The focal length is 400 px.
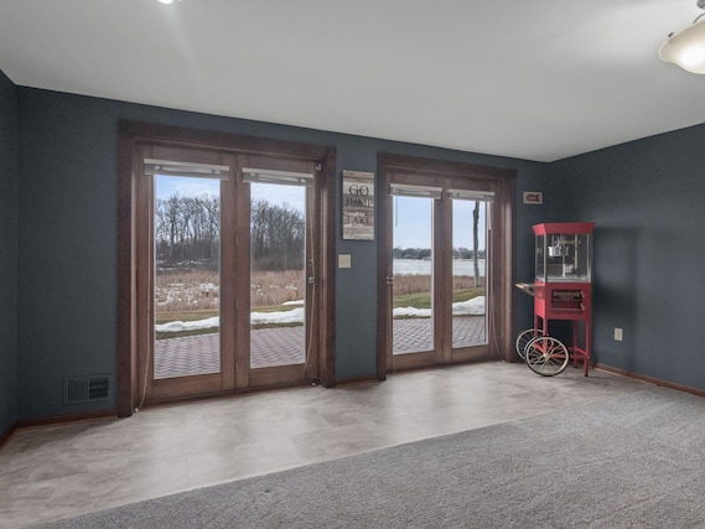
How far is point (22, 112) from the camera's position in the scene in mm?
2833

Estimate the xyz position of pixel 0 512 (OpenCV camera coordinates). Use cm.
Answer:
(-170, 120, 192)

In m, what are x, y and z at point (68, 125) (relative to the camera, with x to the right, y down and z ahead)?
(-2.11, -1.03, 2.95)

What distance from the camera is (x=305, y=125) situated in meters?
3.70

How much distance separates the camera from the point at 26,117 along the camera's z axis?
2.84m

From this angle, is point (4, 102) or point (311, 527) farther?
point (4, 102)

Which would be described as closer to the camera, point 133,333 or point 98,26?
point 98,26

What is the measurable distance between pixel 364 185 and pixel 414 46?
1.76 m

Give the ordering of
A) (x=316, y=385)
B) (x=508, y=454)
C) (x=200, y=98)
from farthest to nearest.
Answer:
1. (x=316, y=385)
2. (x=200, y=98)
3. (x=508, y=454)

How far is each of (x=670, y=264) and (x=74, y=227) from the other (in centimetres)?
523

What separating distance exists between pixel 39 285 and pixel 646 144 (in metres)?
5.55

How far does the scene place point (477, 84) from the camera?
9.26 feet

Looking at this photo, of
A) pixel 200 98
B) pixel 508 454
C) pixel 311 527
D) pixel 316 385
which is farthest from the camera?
pixel 316 385

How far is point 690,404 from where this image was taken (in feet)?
11.2

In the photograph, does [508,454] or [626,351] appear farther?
[626,351]

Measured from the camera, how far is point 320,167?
3879 mm

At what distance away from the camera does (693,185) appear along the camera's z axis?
3.74 metres

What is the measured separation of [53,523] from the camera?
71.9 inches

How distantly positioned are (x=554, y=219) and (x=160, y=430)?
4834 mm

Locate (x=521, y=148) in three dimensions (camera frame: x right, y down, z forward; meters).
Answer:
(1.86, -1.29, 4.44)

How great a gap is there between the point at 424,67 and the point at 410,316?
263 cm

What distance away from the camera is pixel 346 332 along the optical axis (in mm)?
3906

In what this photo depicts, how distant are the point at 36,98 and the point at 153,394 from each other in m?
2.41
